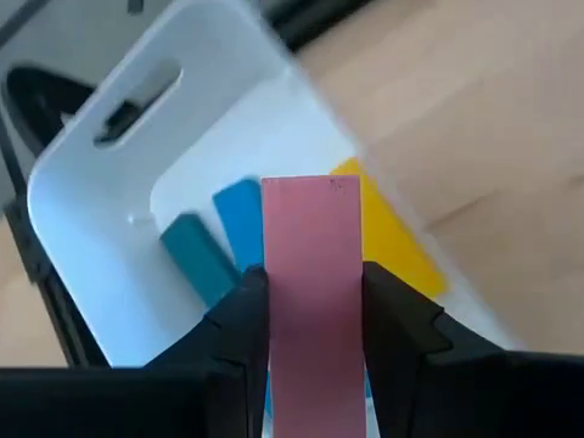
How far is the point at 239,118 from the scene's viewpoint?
0.231m

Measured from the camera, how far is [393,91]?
0.206m

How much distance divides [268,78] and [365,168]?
7.6 centimetres

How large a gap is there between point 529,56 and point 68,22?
1.586 meters

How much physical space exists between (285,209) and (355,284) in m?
0.026

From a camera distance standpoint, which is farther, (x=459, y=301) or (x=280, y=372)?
(x=459, y=301)

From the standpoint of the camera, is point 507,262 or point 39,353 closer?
point 507,262

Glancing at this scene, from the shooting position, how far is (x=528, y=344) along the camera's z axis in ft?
0.624

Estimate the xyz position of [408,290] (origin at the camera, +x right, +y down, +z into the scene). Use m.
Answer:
(0.025, 0.015, 0.087)

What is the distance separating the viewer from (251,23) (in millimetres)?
149

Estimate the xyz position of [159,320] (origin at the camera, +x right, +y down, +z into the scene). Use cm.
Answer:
(-7.1, 5.4, 20.5)

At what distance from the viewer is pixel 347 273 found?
3.93 inches

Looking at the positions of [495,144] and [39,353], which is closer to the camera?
[495,144]

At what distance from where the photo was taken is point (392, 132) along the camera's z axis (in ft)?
0.677

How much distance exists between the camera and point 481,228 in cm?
19.5

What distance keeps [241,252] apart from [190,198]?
55 mm

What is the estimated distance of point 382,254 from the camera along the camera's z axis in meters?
0.188

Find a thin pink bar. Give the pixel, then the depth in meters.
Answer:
(314, 303), 0.099 meters
